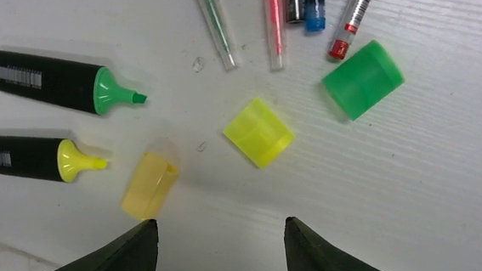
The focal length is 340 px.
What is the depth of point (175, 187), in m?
0.208
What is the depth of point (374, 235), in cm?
19.5
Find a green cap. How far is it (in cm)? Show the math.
Pixel: (370, 75)
Opposite edges: (347, 59), (379, 100)
Size in pixels = sqrt((379 - 347)**2 + (100 - 59)**2) = 52 px
Actual size ~ 2.6 cm
Depth = focal length * actual size / size in pixels = 340 * 2.6 / 52 = 17.0 cm
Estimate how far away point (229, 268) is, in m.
0.216
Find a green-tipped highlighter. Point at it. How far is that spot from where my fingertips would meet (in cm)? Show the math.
Where the fingertips would meet: at (221, 225), depth ~ 14.9 cm
Green-tipped highlighter: at (87, 87), depth ~ 18.3 cm
Ahead = object depth - fingertip depth = 18.3 - 14.9 = 3.4 cm
Right of the fingertips ~ -7.5 cm
Down from the fingertips ~ -7.1 cm
Distance = sqrt(ahead**2 + right**2 + down**2) = sqrt(3.4**2 + (-7.5)**2 + (-7.1)**2) = 10.9 cm
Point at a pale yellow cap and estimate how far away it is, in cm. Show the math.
Pixel: (257, 130)
Opposite edges: (239, 114), (279, 153)
Size in pixels = sqrt((279 - 239)**2 + (153 - 114)**2) = 56 px
Actual size ~ 3.1 cm
Depth = focal length * actual size / size in pixels = 340 * 3.1 / 56 = 18.8 cm
